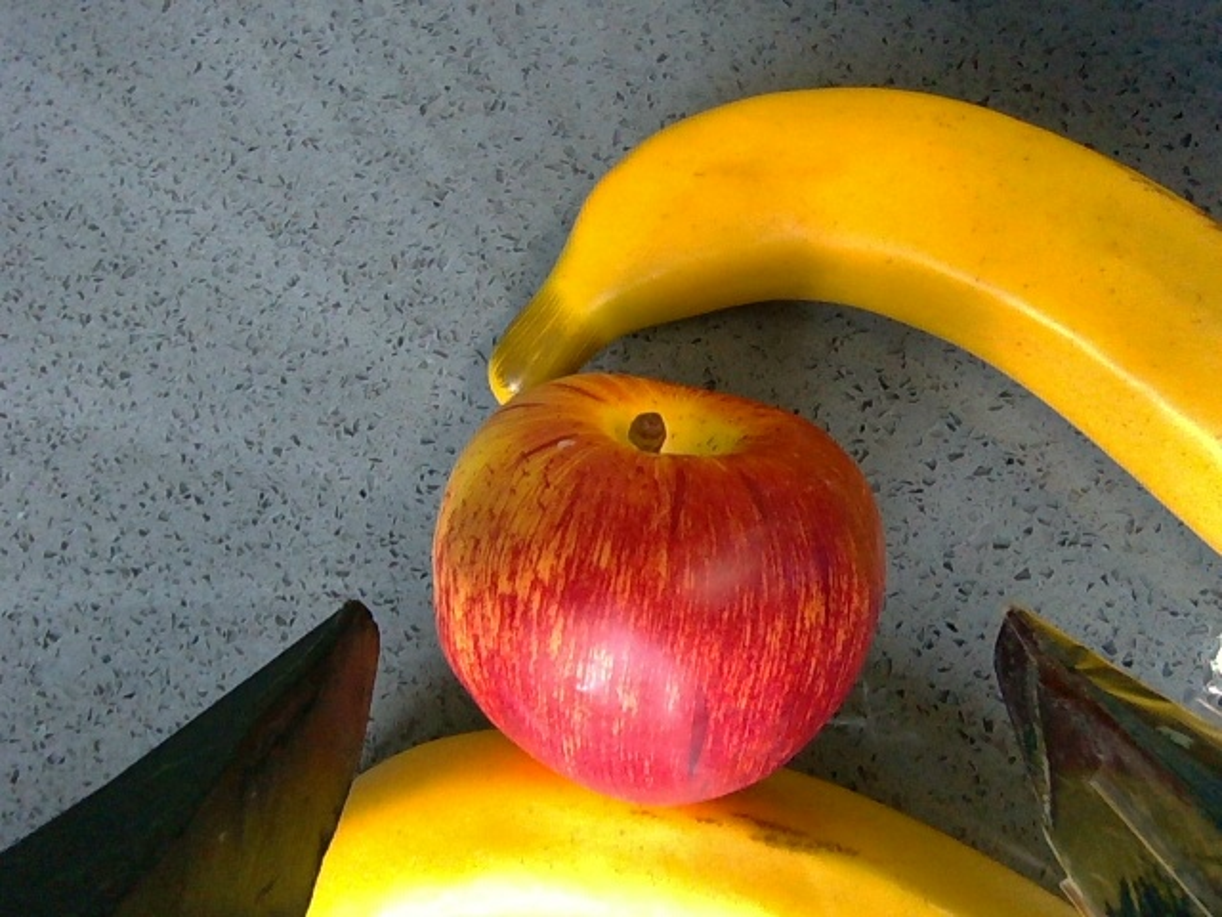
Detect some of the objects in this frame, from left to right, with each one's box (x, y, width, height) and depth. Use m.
- yellow banana: [307, 732, 768, 185], 0.135 m
- red apple: [433, 374, 451, 430], 0.100 m
- yellow banana: [489, 88, 733, 462], 0.136 m

